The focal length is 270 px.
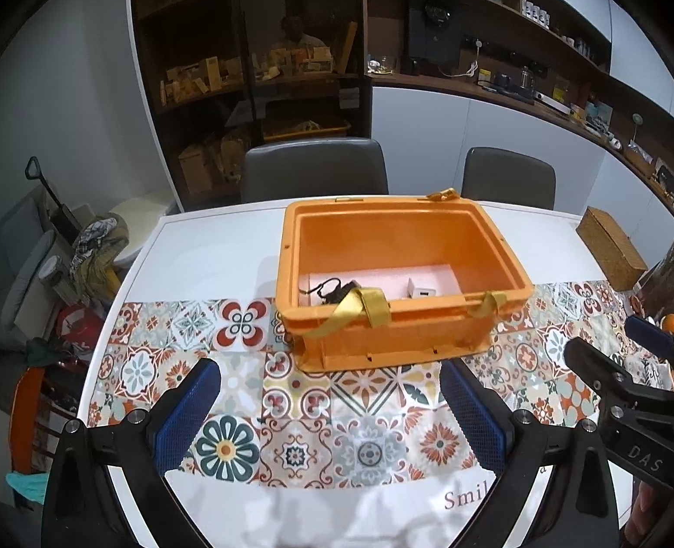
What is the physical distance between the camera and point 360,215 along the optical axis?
0.372 metres

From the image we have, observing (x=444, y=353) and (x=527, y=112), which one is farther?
(x=527, y=112)

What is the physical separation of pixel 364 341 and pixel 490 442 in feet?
0.813

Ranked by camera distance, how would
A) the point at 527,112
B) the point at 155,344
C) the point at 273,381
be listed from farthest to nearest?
the point at 527,112, the point at 155,344, the point at 273,381

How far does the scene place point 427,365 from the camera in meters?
0.351

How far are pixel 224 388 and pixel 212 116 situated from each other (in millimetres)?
1445

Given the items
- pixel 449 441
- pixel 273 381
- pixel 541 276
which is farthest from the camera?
pixel 541 276

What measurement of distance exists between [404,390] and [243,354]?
23.6cm

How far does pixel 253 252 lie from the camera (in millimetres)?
513

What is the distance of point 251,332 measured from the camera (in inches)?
15.41

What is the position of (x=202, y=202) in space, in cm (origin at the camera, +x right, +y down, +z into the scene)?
(-63.4, -34.3, 112.1)

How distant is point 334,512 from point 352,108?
1.552m

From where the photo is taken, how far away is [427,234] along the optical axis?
406 mm

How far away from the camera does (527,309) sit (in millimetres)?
406

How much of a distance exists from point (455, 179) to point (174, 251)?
42.88 inches

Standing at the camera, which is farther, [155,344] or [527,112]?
[527,112]

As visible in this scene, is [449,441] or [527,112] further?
[527,112]

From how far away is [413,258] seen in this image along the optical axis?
1.457ft

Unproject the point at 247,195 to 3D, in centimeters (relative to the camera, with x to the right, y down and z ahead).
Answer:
(-23.1, -20.7, 65.0)

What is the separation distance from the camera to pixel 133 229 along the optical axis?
1.026 m

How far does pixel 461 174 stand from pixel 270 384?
1.109 meters

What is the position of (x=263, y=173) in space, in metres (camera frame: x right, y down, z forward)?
(-0.187, -0.259, 0.632)

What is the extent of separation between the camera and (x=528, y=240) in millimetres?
541
